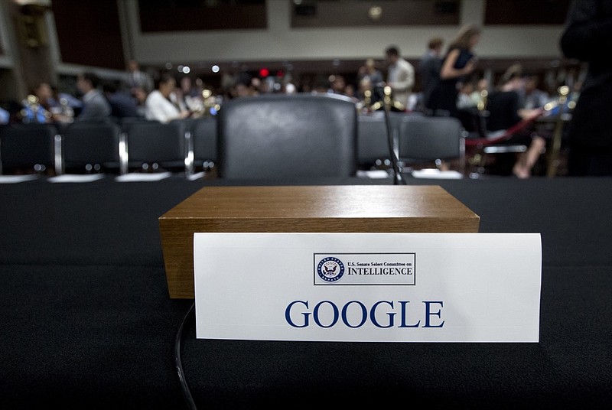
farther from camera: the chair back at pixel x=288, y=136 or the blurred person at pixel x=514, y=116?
the blurred person

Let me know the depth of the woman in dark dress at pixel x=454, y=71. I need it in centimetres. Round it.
395 centimetres

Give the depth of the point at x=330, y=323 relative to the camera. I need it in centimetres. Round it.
67 centimetres

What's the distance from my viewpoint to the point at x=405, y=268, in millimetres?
660 millimetres

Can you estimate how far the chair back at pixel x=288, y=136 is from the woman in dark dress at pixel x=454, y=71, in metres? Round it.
2.79 metres

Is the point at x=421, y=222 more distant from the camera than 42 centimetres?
yes

